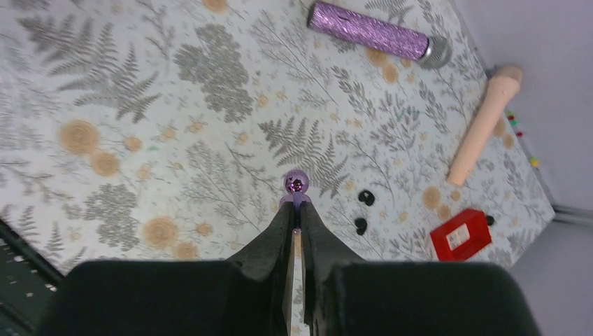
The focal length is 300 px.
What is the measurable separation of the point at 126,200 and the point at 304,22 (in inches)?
13.34

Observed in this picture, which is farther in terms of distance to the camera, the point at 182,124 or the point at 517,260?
the point at 517,260

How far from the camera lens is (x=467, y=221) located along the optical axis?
51.7 cm

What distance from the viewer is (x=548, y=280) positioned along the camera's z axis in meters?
0.568

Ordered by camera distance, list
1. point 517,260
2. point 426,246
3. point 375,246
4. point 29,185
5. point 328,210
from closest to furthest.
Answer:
point 29,185, point 328,210, point 375,246, point 426,246, point 517,260

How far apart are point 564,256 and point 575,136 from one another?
235 mm

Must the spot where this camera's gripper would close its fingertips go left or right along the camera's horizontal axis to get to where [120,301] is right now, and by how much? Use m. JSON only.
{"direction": "left", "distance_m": 0.018}

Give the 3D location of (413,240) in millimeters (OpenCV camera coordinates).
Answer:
(196, 118, 518)

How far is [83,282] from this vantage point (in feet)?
0.107

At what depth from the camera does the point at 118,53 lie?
0.360 m

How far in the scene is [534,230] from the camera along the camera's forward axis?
2.027 feet

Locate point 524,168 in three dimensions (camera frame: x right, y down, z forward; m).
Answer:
(0.453, -0.006, 0.601)

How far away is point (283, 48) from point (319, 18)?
63 millimetres

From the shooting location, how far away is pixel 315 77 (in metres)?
0.444

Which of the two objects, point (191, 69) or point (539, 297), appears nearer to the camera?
point (191, 69)

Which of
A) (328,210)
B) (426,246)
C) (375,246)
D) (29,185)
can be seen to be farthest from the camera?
(426,246)

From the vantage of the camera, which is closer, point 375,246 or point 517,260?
point 375,246

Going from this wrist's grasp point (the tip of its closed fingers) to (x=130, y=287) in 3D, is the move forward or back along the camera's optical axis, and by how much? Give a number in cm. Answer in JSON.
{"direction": "back", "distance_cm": 11.7}

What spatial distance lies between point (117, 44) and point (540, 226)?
2.675ft

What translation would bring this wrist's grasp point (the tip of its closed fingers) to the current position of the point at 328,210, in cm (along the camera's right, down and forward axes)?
(4.5, 4.1, 31.2)

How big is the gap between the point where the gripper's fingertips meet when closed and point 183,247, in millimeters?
300

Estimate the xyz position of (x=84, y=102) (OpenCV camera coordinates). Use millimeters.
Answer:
(-252, -81, 351)

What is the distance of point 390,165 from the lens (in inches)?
19.44

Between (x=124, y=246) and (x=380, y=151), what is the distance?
1.270 feet

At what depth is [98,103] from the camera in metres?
0.356

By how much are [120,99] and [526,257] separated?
0.783m

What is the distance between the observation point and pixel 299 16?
431 millimetres
